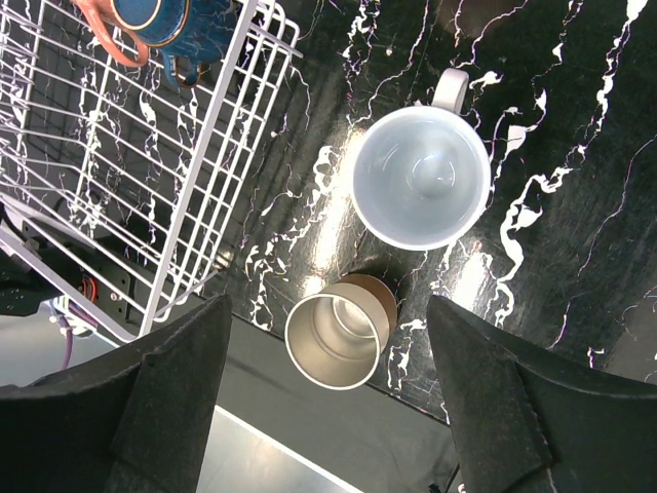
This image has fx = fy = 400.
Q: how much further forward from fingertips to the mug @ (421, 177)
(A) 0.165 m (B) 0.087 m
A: A
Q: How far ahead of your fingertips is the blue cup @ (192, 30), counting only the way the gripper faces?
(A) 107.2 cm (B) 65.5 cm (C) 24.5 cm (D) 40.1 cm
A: C
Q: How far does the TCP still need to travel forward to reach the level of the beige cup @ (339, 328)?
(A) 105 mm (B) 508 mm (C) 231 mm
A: A
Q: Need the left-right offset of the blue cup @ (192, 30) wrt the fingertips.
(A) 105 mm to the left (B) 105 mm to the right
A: A
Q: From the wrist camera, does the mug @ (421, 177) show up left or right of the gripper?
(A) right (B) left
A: A
